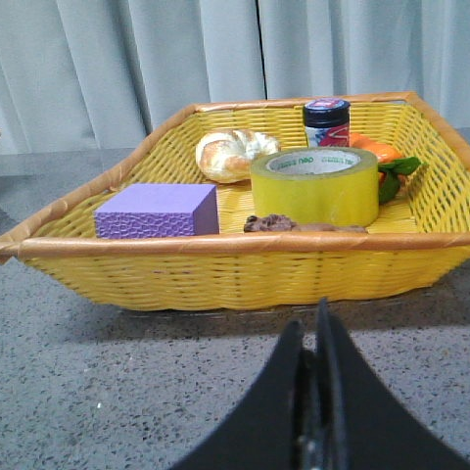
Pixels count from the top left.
Prompt: If this photo were mirrored horizontally, would the bread roll at 232,153 appear to the left or right of the dark-lidded jar?
Response: right

Prompt: If the camera were pointing due south, would the bread roll at 232,153 be west or east of the yellow tape roll at 315,184?
Response: east

Prompt: Is the strip of image to the left of the yellow tape roll at 315,184 narrower than the strip to its right?
Response: no

